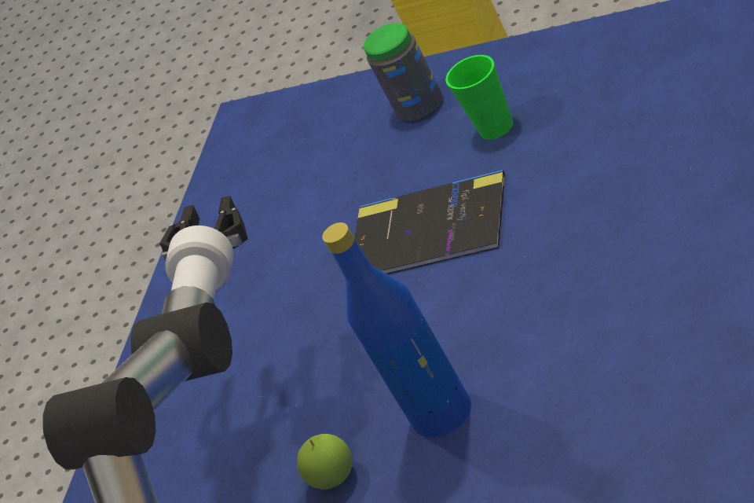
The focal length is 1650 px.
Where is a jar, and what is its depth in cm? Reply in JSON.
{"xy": [402, 72], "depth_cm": 233.1}
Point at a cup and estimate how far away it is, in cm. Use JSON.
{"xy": [481, 95], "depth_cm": 222.7}
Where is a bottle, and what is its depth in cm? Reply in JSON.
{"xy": [399, 341], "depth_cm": 182.0}
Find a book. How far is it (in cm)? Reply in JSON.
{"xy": [433, 224], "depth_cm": 219.0}
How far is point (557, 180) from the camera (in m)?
2.16
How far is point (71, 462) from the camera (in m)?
1.67
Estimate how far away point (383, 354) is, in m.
1.83
